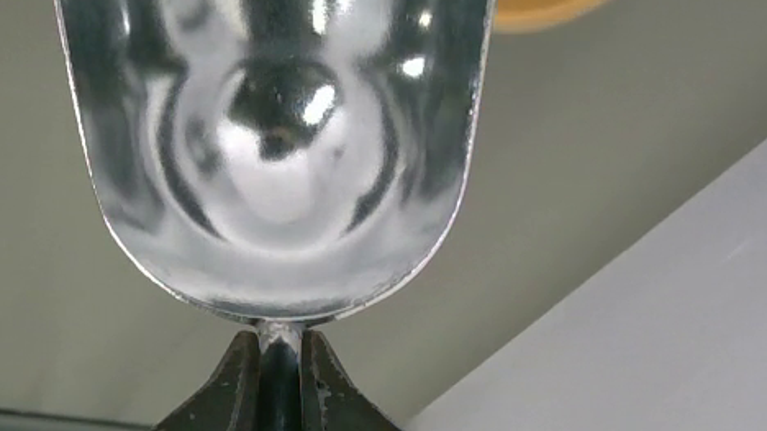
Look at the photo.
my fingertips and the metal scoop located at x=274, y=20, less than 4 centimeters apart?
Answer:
nope
